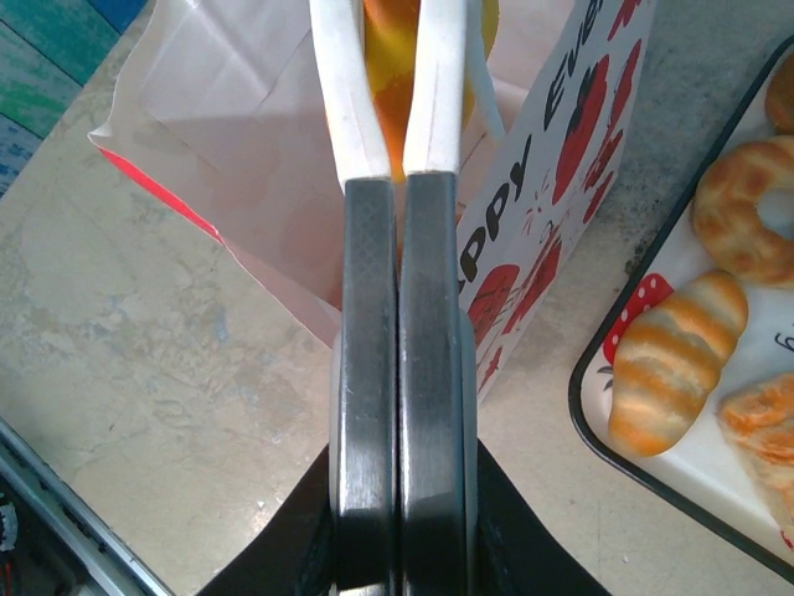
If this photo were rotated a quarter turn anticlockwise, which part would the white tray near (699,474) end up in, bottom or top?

top

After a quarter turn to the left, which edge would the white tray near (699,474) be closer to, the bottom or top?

top

